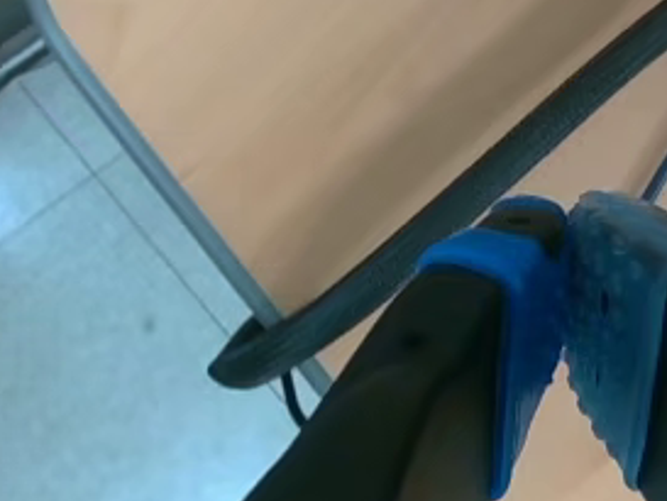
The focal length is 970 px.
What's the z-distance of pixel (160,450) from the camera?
1.181 m.
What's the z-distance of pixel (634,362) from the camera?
0.107 m.
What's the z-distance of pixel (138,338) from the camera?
1.154 m.
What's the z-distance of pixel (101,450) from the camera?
1.180 m.
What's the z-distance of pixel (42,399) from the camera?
1.166 m.
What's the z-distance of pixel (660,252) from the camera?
0.104 m.
